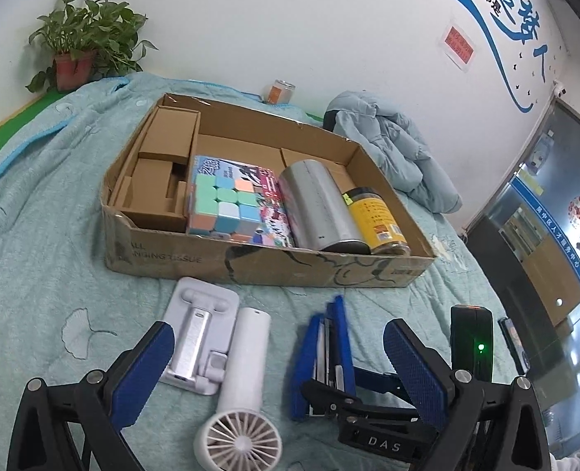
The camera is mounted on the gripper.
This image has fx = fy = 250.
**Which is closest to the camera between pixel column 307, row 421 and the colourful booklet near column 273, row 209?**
pixel column 307, row 421

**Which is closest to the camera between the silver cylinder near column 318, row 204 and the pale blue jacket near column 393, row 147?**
silver cylinder

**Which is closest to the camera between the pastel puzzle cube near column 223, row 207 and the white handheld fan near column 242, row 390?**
white handheld fan

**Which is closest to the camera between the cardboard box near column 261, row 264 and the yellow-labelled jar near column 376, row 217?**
cardboard box

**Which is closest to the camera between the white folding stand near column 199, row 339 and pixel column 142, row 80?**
white folding stand near column 199, row 339

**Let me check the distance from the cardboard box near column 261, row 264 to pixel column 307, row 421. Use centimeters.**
16.9

